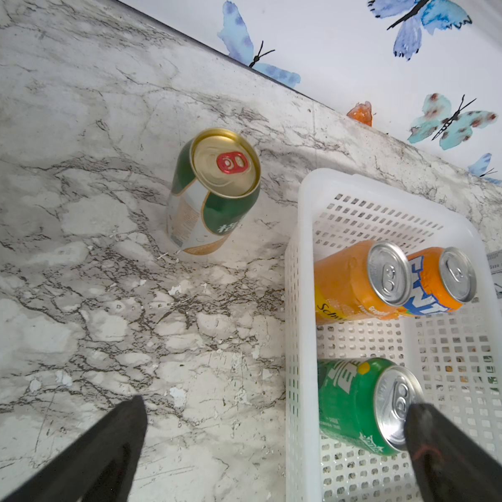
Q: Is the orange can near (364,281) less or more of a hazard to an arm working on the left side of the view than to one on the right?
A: Less
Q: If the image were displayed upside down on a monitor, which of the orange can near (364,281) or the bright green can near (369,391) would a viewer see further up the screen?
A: The bright green can
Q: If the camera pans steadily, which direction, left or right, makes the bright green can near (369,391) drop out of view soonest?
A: Left
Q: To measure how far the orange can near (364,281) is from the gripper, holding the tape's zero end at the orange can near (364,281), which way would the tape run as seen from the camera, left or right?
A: Left
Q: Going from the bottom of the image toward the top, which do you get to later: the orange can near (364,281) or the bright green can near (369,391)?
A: The orange can
